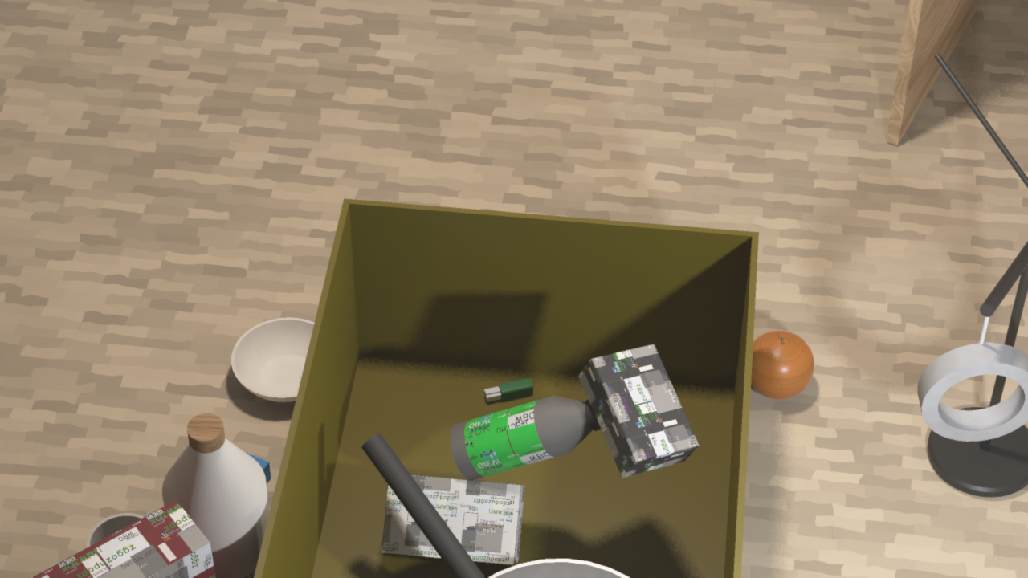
Seen from the camera, the bowl seen at x=273, y=358 lies at a depth of 7.6 ft.
The camera sees the bottle seen at x=221, y=496 at a depth of 6.1 ft.
Between the spot at x=298, y=487 and the spot at x=799, y=13, the object deeper in the scene is the spot at x=799, y=13.
In the real scene, the spot at x=799, y=13 and the plug seen at x=510, y=390 are separated by 2.3 ft, point to point.
The camera is separated from the spot at x=1025, y=127 by 8.4 ft.
Going straight from the bottle seen at x=221, y=496 to the bowl seen at x=273, y=358 covers 1.5 ft.
Along the camera's viewing axis, the plug seen at x=510, y=390 is 7.4 ft out.
